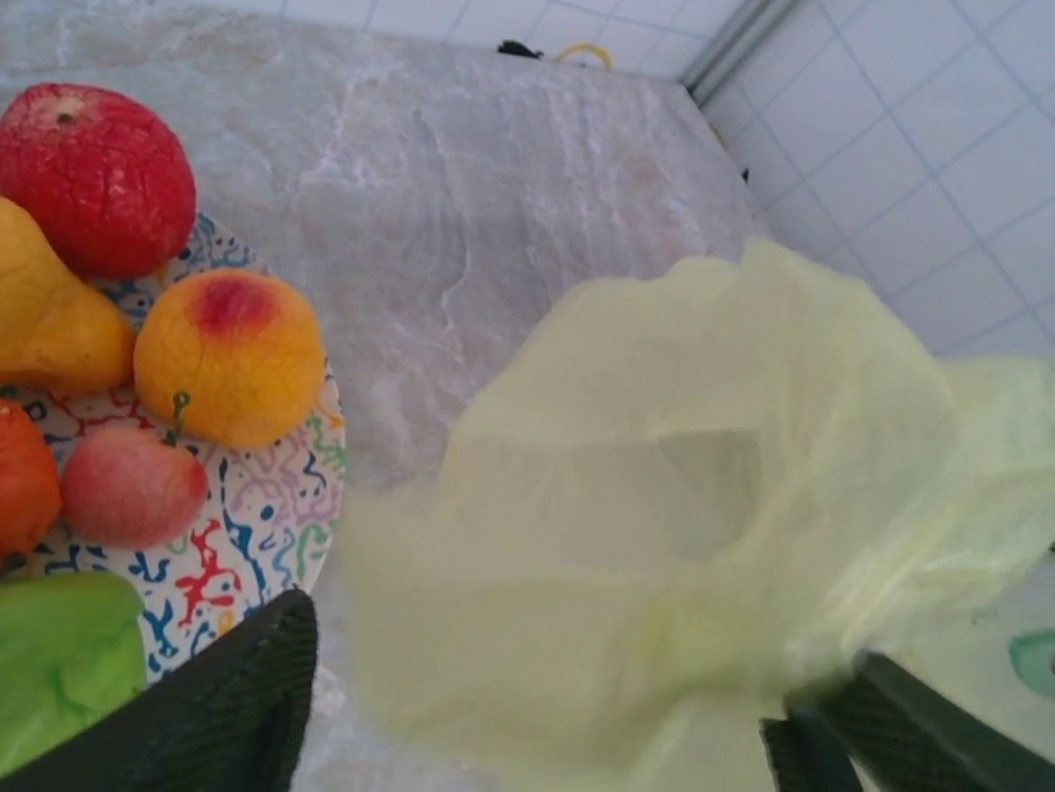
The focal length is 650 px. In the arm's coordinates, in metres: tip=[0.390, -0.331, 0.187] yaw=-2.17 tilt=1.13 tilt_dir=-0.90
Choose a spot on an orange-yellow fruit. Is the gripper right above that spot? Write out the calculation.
Orange-yellow fruit: pixel (233, 353)
Where the gripper would land: (269, 728)
Error right in the picture ≈ -0.046 m
Error up in the picture ≈ 0.106 m
Picture right, in the arm's axes = (cos(yaw), sin(yaw)) = (cos(-2.17), sin(-2.17)) = (-0.564, -0.826)
Picture up, in the arm's axes = (-sin(yaw), cos(yaw)) = (0.826, -0.564)
Move = error right · picture right + error up · picture up = -0.046 · (-0.564, -0.826) + 0.106 · (0.826, -0.564) = (0.113, -0.022) m
New position = tip + move = (0.390, -0.331) + (0.113, -0.022) = (0.503, -0.353) m
Distance to move = √(0.113² + (-0.022)²) = 0.115 m
Lined up (within 0.02 m)? 0.115 ≥ 0.02, so no
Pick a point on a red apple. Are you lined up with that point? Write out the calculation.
Red apple: pixel (98, 174)
Where the gripper would land: (269, 728)
Error right in the picture ≈ -0.102 m
Error up in the picture ≈ 0.157 m
Picture right, in the arm's axes = (cos(yaw), sin(yaw)) = (cos(-2.17), sin(-2.17)) = (-0.564, -0.826)
Picture up, in the arm's axes = (-sin(yaw), cos(yaw)) = (0.826, -0.564)
Move = error right · picture right + error up · picture up = -0.102 · (-0.564, -0.826) + 0.157 · (0.826, -0.564) = (0.187, -0.004) m
New position = tip + move = (0.390, -0.331) + (0.187, -0.004) = (0.577, -0.335) m
Distance to move = √(0.187² + (-0.004)²) = 0.187 m
Lined up (within 0.02 m)? 0.187 ≥ 0.02, so no
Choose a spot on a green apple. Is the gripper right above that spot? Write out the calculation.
Green apple: pixel (65, 662)
Where the gripper would land: (269, 728)
Error right in the picture ≈ -0.062 m
Error up in the picture ≈ 0.005 m
Picture right, in the arm's axes = (cos(yaw), sin(yaw)) = (cos(-2.17), sin(-2.17)) = (-0.564, -0.826)
Picture up, in the arm's axes = (-sin(yaw), cos(yaw)) = (0.826, -0.564)
Move = error right · picture right + error up · picture up = -0.062 · (-0.564, -0.826) + 0.005 · (0.826, -0.564) = (0.039, 0.048) m
New position = tip + move = (0.390, -0.331) + (0.039, 0.048) = (0.429, -0.283) m
Distance to move = √(0.039² + 0.048²) = 0.062 m
Lined up (within 0.02 m)? 0.062 ≥ 0.02, so no
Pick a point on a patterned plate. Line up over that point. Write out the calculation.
Patterned plate: pixel (249, 553)
Where the gripper would land: (269, 728)
Error right in the picture ≈ -0.020 m
Error up in the picture ≈ 0.058 m
Picture right, in the arm's axes = (cos(yaw), sin(yaw)) = (cos(-2.17), sin(-2.17)) = (-0.564, -0.826)
Picture up, in the arm's axes = (-sin(yaw), cos(yaw)) = (0.826, -0.564)
Move = error right · picture right + error up · picture up = -0.020 · (-0.564, -0.826) + 0.058 · (0.826, -0.564) = (0.059, -0.016) m
New position = tip + move = (0.390, -0.331) + (0.059, -0.016) = (0.449, -0.347) m
Distance to move = √(0.059² + (-0.016)²) = 0.061 m
Lined up already (within 0.02 m)? 0.061 ≥ 0.02, so no
